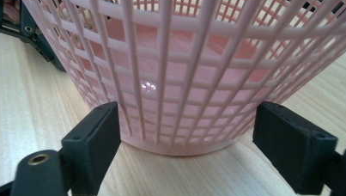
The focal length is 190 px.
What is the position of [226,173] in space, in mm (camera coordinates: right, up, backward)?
(42, -59, -147)

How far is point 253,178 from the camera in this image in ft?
0.482

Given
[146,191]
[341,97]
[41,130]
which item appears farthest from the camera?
[341,97]

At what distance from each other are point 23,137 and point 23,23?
108 mm

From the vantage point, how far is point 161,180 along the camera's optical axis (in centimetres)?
13.8

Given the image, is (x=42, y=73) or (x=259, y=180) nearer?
(x=259, y=180)

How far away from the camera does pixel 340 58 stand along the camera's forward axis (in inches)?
10.99

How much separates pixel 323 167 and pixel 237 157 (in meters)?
0.097

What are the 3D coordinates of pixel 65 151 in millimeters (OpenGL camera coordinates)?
(-35, -18, -60)

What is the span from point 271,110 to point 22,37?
22.7 centimetres

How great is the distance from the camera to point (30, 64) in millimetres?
202

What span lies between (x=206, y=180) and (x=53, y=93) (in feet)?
0.531

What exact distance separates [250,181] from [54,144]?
0.157 m

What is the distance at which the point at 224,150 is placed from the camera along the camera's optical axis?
6.30 inches

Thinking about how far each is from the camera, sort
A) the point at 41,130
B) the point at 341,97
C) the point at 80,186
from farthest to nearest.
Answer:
the point at 341,97 → the point at 41,130 → the point at 80,186

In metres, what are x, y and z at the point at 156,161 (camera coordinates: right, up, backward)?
(-0.013, -0.050, -0.147)

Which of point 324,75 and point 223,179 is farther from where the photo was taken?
point 324,75

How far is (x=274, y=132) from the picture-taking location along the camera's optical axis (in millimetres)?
81

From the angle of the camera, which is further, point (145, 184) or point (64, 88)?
point (64, 88)

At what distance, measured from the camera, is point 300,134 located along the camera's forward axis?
0.068 m

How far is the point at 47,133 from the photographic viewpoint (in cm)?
15.2

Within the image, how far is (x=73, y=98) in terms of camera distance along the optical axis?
0.585 feet

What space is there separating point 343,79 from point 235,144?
0.197 m
